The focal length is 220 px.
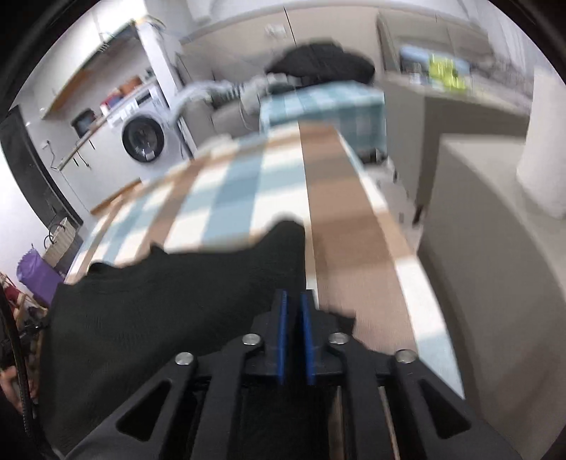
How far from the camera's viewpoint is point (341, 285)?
0.175m

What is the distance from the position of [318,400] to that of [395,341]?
0.226ft

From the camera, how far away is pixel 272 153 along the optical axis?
0.368m

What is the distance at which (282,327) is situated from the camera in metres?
0.087

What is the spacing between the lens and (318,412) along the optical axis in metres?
0.102

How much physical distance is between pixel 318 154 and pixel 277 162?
6.8 cm

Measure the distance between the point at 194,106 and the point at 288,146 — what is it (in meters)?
1.512

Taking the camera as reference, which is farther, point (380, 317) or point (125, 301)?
point (125, 301)

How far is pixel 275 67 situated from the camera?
4.000ft

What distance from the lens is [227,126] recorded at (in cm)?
145.6

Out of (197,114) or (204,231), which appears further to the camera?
(197,114)

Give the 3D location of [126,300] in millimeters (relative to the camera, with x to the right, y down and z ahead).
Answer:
(-193, 68, 195)

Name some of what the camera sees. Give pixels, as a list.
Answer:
- grey cabinet (495, 247)

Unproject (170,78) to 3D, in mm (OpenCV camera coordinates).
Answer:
(-1042, -1437, 1250)

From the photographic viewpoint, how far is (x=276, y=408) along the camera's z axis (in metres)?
0.101

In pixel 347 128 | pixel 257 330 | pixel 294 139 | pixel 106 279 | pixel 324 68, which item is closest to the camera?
pixel 257 330

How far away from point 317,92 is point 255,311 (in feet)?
4.234

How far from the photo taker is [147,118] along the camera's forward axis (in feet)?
4.629
